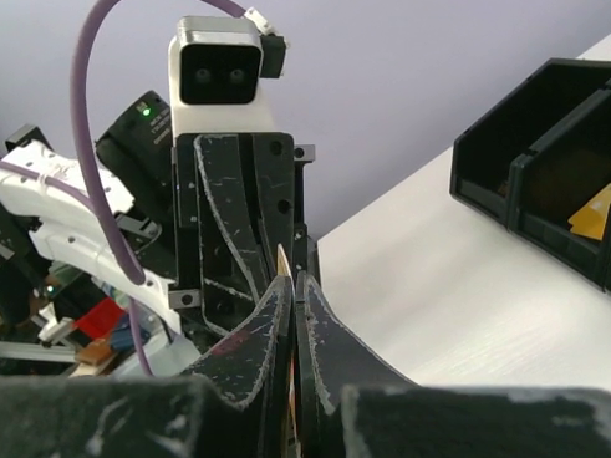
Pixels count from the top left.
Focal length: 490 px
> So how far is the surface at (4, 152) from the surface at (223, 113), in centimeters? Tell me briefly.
Measured point to point, the surface at (4, 152) and the surface at (223, 113) are 66.0 centimetres apart.
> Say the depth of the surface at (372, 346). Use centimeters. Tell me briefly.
Measured from the camera, the surface at (372, 346) is 51.6 centimetres away.
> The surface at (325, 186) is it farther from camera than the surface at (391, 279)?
yes
